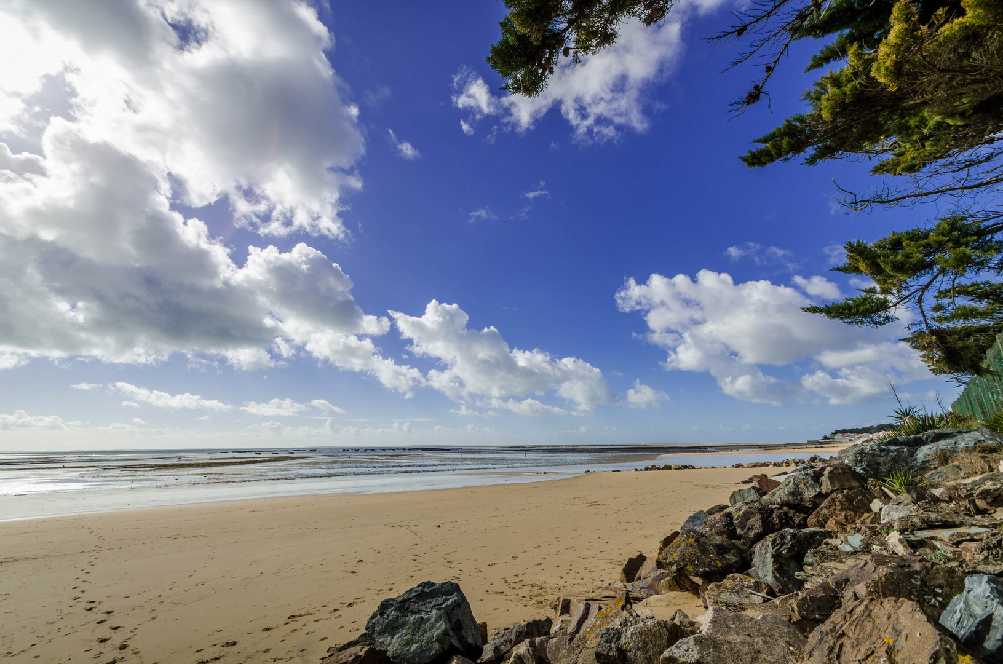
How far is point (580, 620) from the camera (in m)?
3.969
